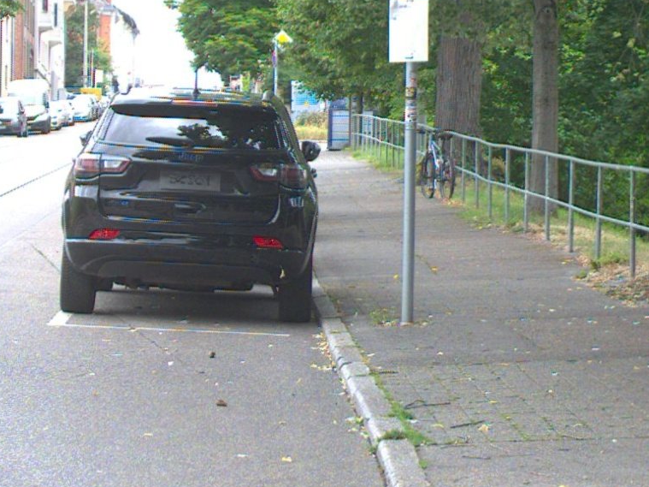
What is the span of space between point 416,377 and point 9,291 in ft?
23.5

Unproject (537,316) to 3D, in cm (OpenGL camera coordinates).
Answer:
(150, -51, -2073)

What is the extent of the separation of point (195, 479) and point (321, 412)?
2989mm

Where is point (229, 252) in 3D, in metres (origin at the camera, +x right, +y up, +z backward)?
(-0.65, -0.06, -20.02)

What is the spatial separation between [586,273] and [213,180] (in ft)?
20.5

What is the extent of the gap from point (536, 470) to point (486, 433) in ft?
4.94

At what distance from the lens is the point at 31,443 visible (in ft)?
42.8

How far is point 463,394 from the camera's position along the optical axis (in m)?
15.1

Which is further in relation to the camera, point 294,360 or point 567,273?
point 567,273

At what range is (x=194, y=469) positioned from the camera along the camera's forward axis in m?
12.2

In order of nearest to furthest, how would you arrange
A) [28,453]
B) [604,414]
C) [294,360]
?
[28,453] → [604,414] → [294,360]

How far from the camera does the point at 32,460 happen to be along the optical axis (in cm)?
1242

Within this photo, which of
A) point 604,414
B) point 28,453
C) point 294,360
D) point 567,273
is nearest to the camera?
point 28,453

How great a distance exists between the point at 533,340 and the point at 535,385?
2973 mm

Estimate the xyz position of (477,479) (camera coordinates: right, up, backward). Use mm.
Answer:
(608, -932, -11674)

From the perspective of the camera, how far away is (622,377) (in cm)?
1568

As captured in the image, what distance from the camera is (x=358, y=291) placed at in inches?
956

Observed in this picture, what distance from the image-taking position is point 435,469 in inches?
473

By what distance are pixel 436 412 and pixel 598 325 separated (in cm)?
578

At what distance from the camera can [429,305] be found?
2222 cm

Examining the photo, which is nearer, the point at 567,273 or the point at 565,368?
the point at 565,368

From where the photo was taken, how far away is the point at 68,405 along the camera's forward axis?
48.1 ft

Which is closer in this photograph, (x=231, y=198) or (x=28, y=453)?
(x=28, y=453)
